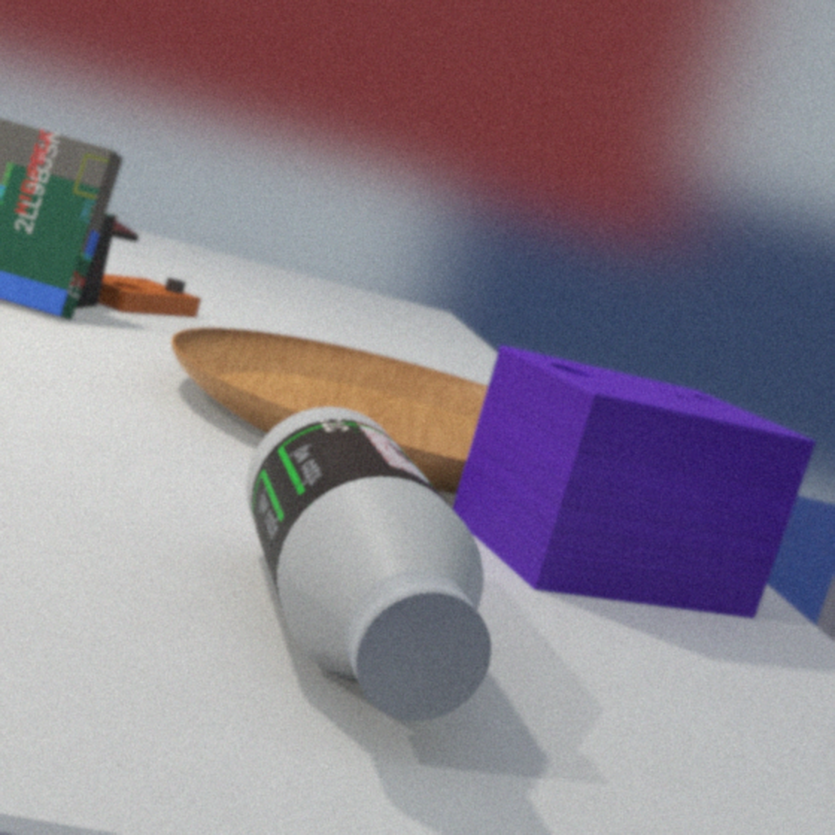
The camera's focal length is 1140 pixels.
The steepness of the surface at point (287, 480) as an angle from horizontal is 63°.
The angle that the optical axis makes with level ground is 10°.
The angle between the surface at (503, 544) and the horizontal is 90°.
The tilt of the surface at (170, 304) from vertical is 0°.
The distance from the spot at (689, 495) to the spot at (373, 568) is 18.9 cm.
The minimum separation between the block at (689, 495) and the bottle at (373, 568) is 6.0 cm.
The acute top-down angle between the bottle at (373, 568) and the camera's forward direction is 18°.
